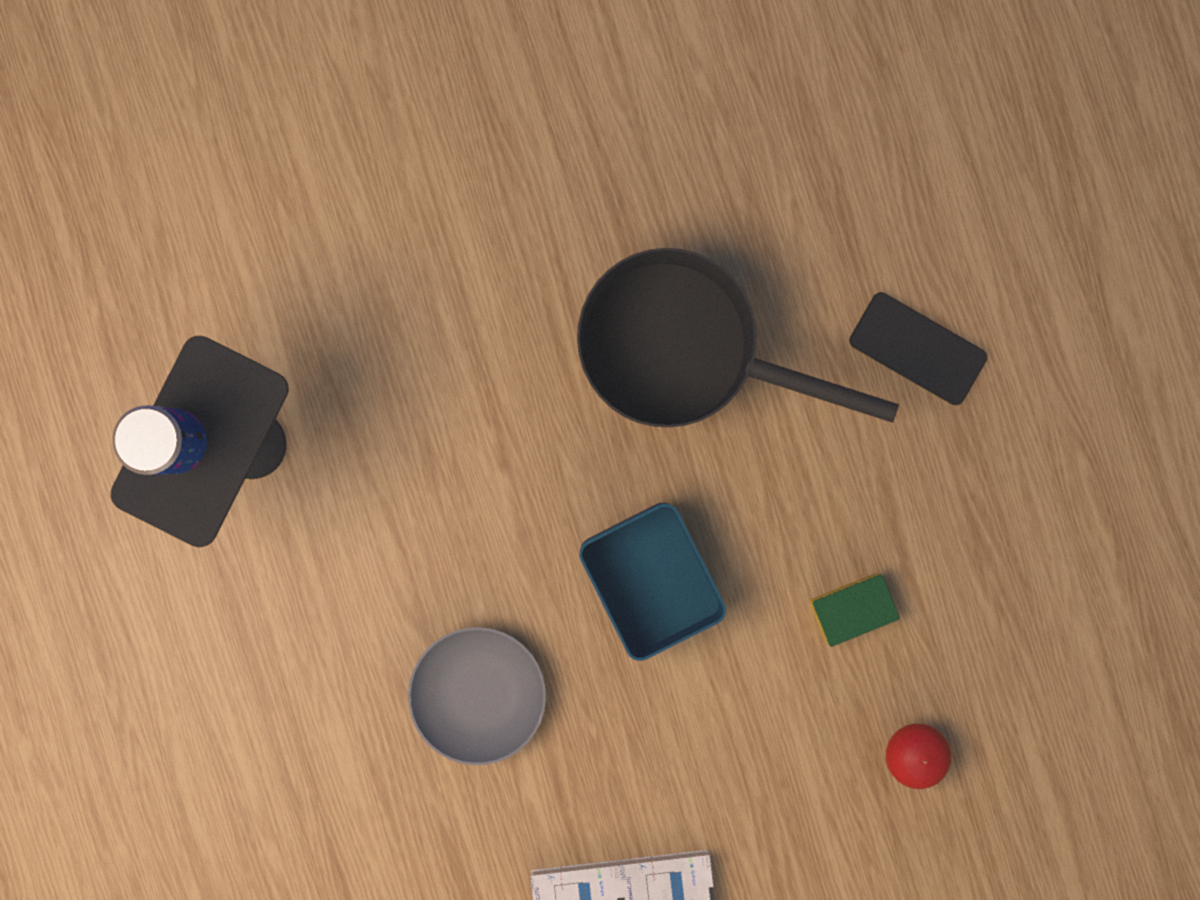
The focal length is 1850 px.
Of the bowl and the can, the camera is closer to the can.
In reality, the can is 0.06 metres wide.
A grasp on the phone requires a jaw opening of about 0.07 metres.
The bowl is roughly 0.16 metres across.
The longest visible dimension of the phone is 0.15 metres.
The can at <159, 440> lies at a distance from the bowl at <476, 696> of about 0.57 metres.
